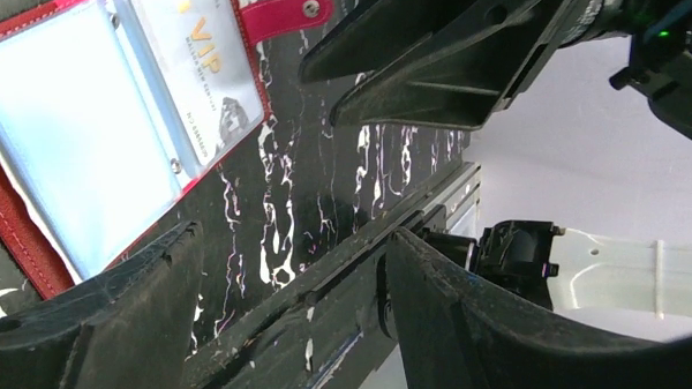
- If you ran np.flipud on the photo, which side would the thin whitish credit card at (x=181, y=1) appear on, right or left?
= left
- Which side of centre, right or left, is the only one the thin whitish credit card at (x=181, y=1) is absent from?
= right
